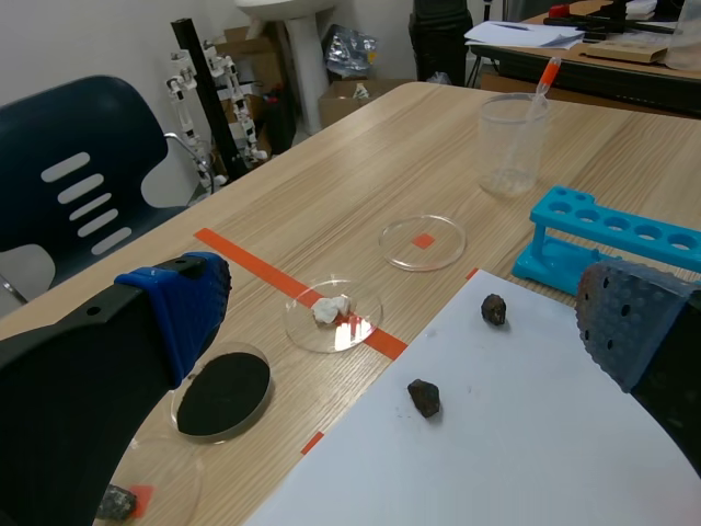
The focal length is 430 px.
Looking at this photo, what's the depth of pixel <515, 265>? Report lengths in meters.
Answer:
around 0.400 m
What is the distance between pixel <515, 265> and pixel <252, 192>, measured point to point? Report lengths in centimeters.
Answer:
around 36.7 cm
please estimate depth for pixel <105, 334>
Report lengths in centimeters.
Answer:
around 7.4 cm
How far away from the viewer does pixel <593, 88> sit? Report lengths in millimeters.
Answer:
around 753 mm
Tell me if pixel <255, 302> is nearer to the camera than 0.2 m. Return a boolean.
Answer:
false
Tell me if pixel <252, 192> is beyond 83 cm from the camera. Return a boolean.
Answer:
false
